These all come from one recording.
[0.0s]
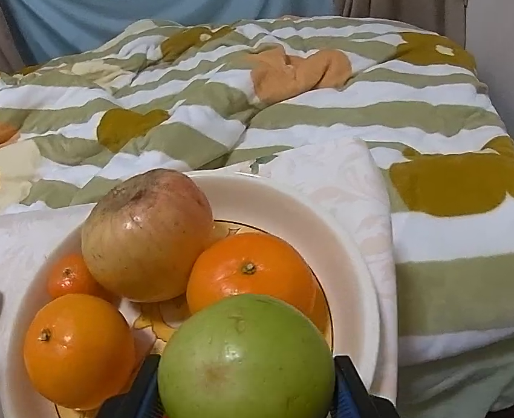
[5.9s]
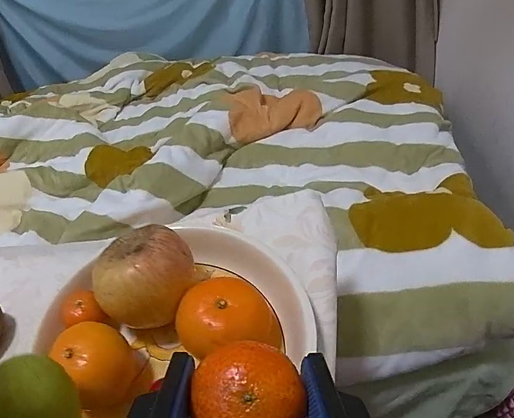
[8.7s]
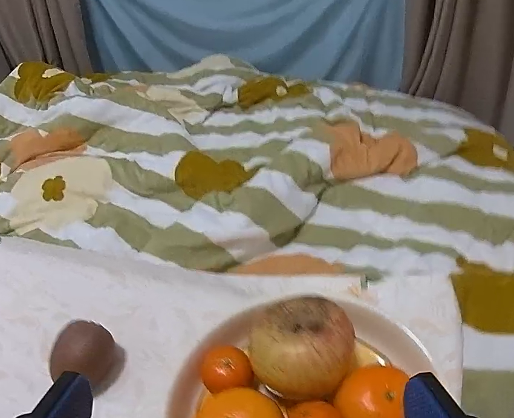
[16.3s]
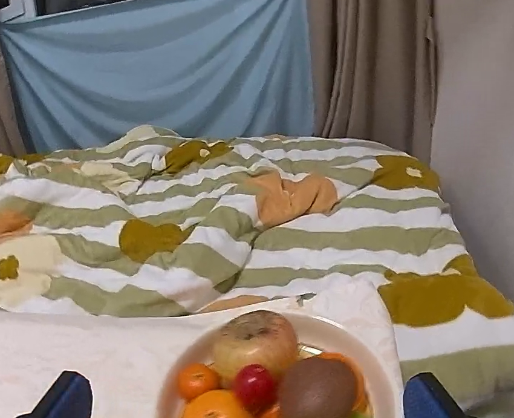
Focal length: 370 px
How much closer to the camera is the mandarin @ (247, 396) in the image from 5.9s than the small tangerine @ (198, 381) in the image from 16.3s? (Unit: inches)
7.2 in
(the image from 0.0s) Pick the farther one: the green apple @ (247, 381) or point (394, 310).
Point (394, 310)
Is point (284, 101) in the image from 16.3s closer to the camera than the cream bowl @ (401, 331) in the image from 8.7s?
No
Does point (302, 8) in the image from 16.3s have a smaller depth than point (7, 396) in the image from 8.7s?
No
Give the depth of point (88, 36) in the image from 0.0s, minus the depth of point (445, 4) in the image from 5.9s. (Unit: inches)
17.0 in
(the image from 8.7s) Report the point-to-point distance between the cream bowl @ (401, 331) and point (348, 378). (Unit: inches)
2.4 in
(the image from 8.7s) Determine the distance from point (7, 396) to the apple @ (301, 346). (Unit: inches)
10.3 in
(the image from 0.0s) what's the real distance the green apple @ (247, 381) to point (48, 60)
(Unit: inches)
70.0 in
